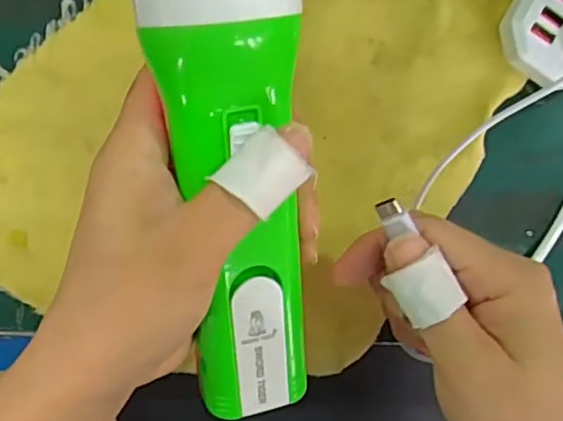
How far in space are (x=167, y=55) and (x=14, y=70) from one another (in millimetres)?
143

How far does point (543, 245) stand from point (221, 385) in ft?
0.598

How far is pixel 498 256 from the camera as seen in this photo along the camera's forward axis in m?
0.238

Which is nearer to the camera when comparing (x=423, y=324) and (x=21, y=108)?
(x=423, y=324)

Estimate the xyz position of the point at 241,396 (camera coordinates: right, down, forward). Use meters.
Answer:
(-0.015, 0.071, 0.240)

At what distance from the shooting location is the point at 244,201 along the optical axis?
0.198 metres

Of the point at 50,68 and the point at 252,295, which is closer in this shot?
the point at 252,295

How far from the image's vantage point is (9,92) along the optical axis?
0.310 meters

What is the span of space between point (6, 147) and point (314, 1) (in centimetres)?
16.7

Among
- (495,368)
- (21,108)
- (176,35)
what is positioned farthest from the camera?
(21,108)

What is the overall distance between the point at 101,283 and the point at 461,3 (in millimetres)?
231

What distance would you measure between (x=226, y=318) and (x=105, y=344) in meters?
0.046

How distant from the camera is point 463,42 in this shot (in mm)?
331

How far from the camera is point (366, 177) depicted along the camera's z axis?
0.323 m

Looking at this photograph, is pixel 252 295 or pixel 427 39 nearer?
pixel 252 295

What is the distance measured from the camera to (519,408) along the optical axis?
235mm

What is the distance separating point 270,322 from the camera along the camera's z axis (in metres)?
0.235

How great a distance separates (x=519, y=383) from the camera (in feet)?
0.759

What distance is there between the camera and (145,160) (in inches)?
8.28

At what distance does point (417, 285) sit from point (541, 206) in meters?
0.132

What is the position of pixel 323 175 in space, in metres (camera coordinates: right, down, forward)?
(0.020, -0.017, 0.323)

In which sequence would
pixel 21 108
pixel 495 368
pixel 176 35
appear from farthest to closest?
pixel 21 108, pixel 495 368, pixel 176 35

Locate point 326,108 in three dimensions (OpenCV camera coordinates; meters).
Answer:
(0.022, -0.050, 0.323)
